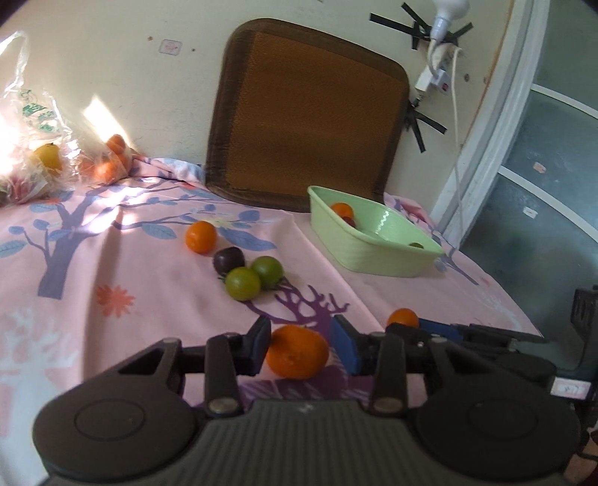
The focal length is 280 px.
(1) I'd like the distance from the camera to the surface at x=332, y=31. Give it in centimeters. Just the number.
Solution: 38.0
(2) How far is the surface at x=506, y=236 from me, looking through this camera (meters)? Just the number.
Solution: 0.584
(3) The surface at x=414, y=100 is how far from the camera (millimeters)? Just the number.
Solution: 522
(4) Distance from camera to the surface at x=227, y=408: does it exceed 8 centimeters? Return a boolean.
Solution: false
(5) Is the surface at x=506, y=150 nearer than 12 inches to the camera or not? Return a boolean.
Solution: false
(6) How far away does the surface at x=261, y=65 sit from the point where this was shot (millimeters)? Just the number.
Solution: 372
